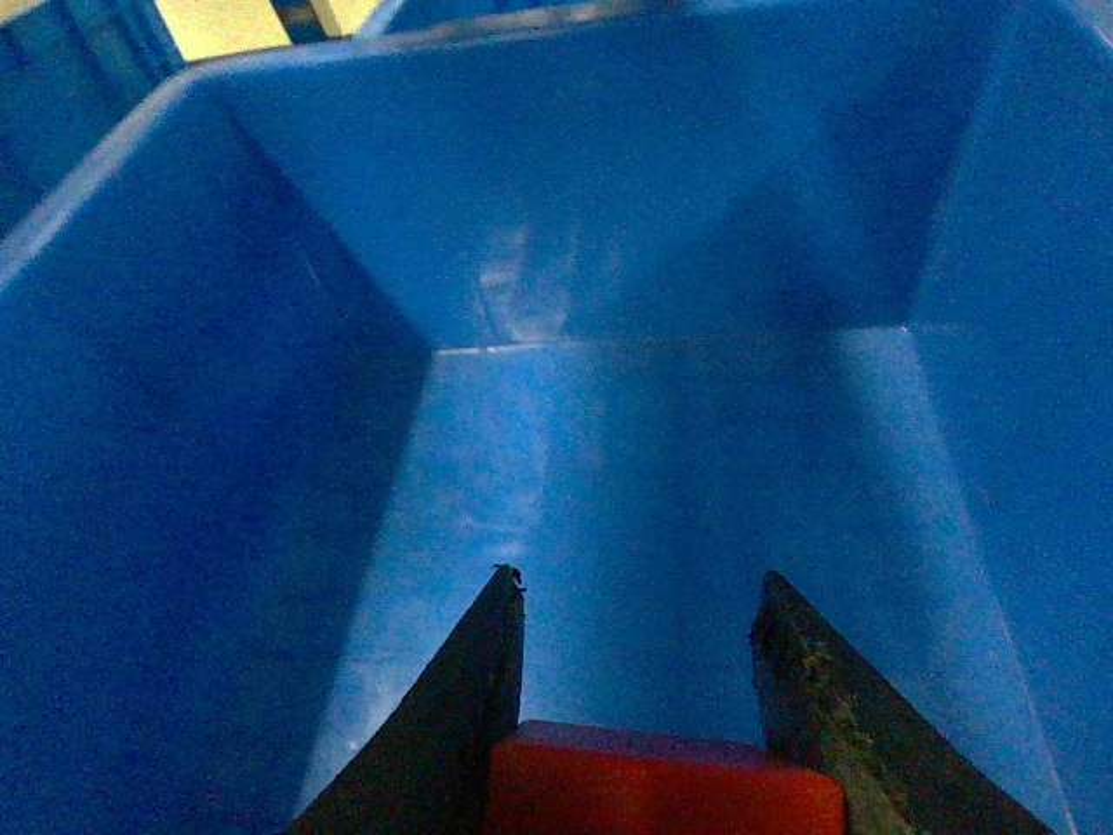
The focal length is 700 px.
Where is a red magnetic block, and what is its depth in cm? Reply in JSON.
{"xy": [562, 778], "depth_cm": 6.9}
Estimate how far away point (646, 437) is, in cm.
34.5
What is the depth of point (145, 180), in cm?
26.6
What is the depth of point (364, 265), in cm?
37.4
